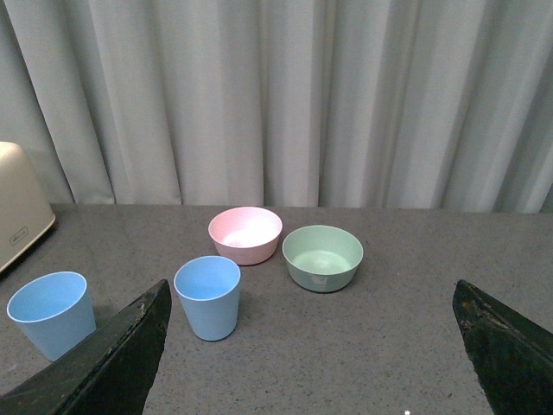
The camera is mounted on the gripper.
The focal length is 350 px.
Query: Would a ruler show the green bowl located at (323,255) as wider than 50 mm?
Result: Yes
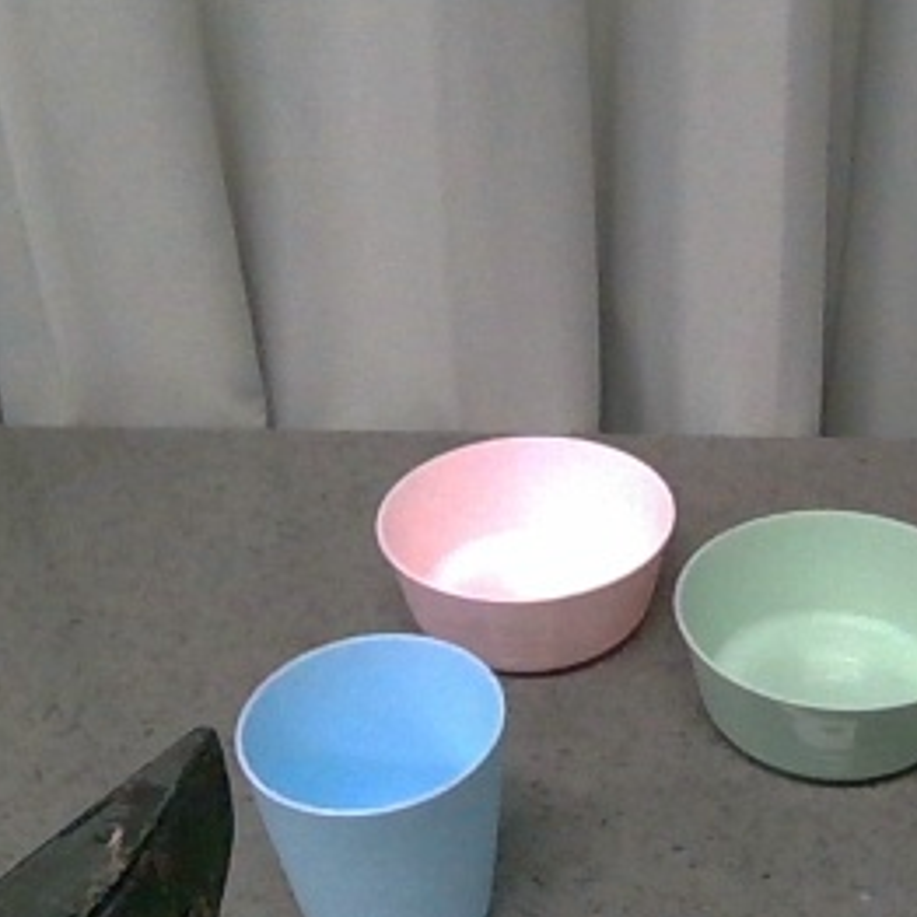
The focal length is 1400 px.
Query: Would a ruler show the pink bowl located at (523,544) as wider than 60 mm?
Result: Yes
